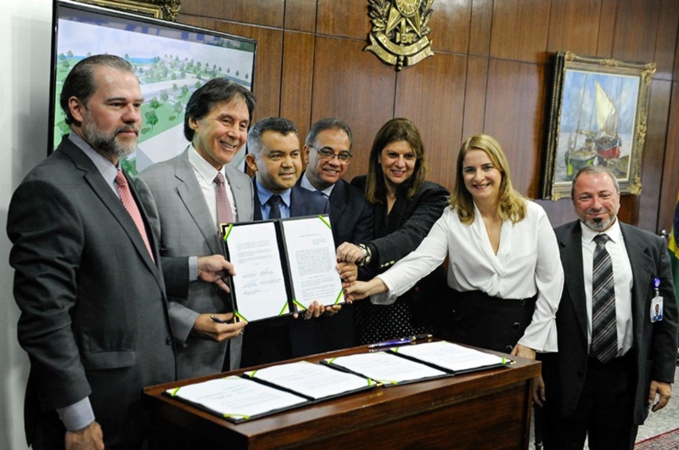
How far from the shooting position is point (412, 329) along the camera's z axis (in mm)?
3439

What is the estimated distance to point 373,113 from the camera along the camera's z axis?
5020 mm

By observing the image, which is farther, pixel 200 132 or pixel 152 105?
pixel 152 105

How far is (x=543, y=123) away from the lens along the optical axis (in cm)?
618

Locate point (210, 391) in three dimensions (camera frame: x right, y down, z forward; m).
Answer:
(-0.37, 0.47, 2.17)

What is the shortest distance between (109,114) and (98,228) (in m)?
0.34

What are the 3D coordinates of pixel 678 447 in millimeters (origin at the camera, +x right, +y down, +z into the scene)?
(2060, 1349, 4676)

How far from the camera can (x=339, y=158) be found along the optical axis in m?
3.36

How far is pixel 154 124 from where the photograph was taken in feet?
11.0

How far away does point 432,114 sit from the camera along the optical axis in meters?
5.40

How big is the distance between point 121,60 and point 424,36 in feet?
10.6

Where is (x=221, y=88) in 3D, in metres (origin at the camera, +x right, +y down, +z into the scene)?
(-0.41, -0.48, 2.71)

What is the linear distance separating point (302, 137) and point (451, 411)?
253cm

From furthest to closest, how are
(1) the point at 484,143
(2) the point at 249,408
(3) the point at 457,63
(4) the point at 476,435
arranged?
(3) the point at 457,63 → (1) the point at 484,143 → (4) the point at 476,435 → (2) the point at 249,408

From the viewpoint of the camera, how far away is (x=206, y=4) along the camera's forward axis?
4.09 meters

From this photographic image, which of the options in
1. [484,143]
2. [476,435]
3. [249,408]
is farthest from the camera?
[484,143]

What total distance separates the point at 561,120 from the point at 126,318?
15.6 ft

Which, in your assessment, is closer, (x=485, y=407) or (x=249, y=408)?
(x=249, y=408)

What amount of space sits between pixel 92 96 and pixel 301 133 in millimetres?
2440

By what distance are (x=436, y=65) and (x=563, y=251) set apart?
2.23 m

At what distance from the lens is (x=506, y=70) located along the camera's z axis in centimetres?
584

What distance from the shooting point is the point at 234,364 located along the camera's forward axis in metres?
2.82

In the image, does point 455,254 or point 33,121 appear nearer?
point 33,121
